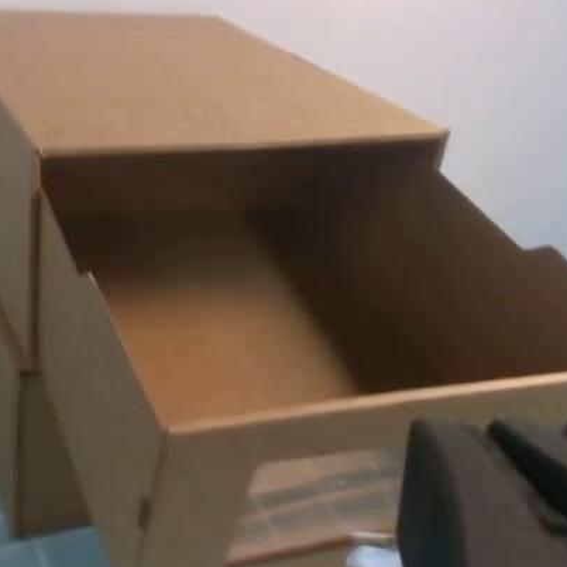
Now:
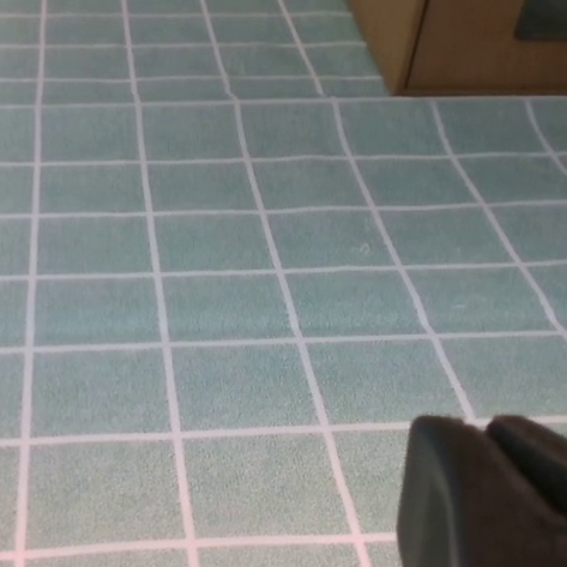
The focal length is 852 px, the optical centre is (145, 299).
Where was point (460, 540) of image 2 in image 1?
on the gripper
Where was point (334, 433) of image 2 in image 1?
out of view
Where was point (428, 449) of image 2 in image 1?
on the gripper
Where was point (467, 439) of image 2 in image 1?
on the gripper
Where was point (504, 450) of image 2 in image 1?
on the gripper
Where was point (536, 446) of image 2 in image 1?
on the gripper
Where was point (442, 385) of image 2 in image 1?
out of view
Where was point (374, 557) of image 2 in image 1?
out of view
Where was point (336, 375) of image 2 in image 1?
out of view
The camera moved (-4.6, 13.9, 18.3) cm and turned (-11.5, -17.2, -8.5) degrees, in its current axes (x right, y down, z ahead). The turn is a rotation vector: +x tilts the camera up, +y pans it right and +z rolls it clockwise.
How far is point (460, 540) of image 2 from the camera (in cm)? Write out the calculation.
In image 1: it moves with the camera, so can't triangulate
Depth by eye ~ 8.8 cm
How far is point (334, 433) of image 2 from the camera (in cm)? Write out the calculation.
In image 1: out of view, so can't triangulate
Depth by eye ~ 25.3 cm
